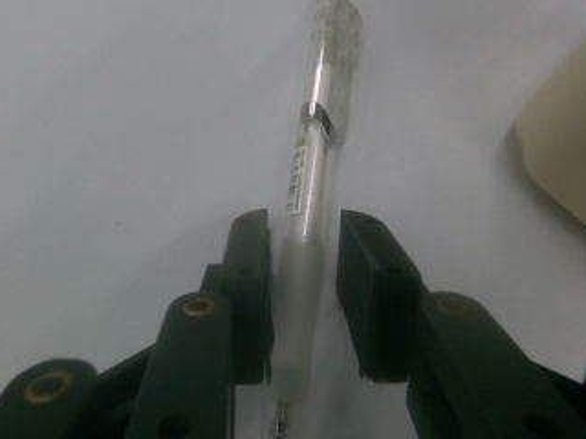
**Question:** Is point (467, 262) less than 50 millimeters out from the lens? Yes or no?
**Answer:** no

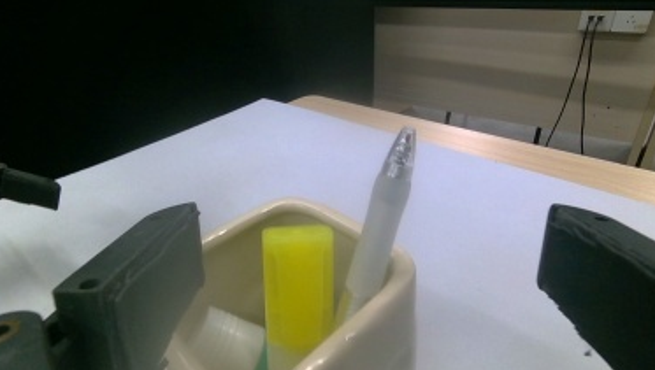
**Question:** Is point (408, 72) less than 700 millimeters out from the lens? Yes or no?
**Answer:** no

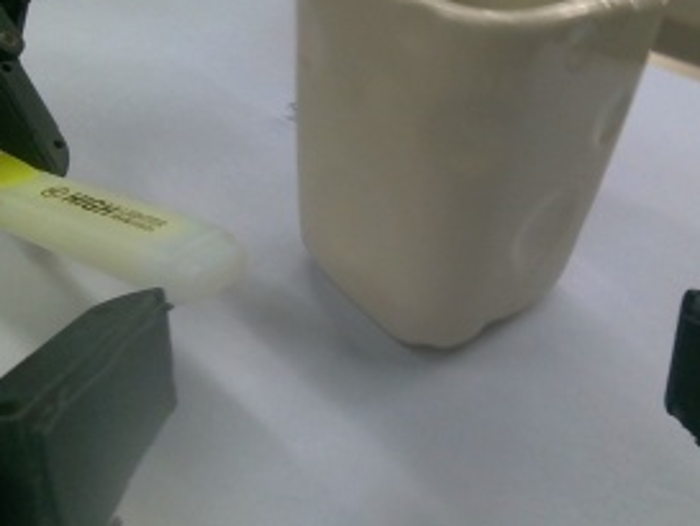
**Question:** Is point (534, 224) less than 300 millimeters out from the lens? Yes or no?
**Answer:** yes

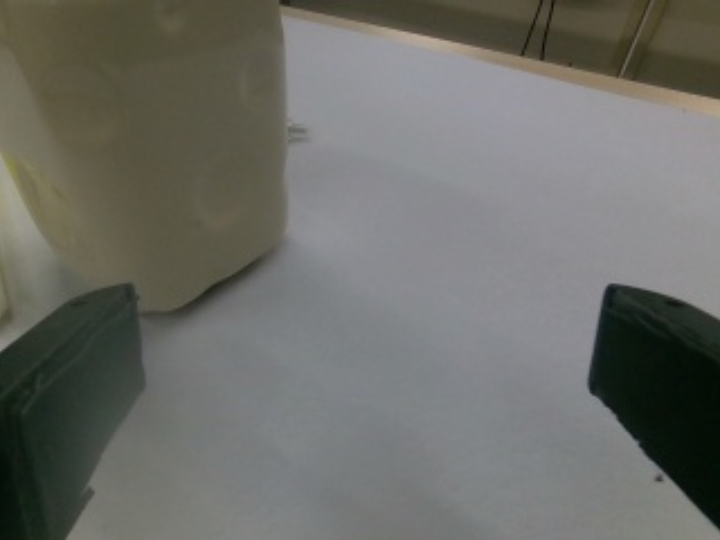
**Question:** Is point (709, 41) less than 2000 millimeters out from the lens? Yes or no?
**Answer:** yes

